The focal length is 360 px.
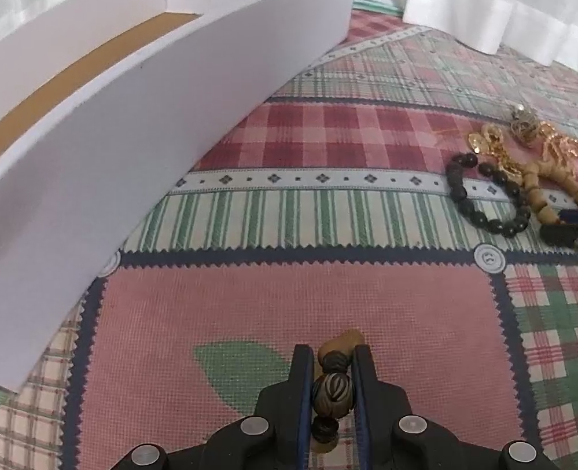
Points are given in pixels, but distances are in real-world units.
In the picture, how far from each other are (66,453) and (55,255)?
10.5cm

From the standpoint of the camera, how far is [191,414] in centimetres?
15.3

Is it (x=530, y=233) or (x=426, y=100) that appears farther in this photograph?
(x=426, y=100)

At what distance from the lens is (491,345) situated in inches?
6.73

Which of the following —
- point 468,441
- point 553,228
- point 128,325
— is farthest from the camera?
point 553,228

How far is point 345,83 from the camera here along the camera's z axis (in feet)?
1.065

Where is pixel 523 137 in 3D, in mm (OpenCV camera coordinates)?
(225, -101, 286)

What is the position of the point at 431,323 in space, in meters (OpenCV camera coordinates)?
(0.077, 0.048, 0.180)

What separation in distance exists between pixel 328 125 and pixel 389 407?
0.791ft

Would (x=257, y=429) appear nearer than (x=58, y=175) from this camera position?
Yes

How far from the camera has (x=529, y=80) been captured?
38.2 centimetres

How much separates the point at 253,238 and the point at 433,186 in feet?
0.436

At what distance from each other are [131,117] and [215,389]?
14.8cm

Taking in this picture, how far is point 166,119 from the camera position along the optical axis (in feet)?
0.668

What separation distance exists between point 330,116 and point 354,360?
0.233 metres

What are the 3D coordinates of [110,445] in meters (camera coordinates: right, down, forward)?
(-0.093, 0.102, 0.141)

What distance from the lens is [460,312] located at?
0.603 ft

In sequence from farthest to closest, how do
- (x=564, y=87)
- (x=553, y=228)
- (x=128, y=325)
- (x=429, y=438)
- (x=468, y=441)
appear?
(x=564, y=87), (x=553, y=228), (x=128, y=325), (x=468, y=441), (x=429, y=438)

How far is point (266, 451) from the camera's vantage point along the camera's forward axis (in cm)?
6.8

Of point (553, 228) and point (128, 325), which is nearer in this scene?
point (128, 325)

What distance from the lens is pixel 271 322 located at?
18.2 cm

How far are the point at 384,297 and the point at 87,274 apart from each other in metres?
0.175

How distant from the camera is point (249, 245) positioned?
211mm
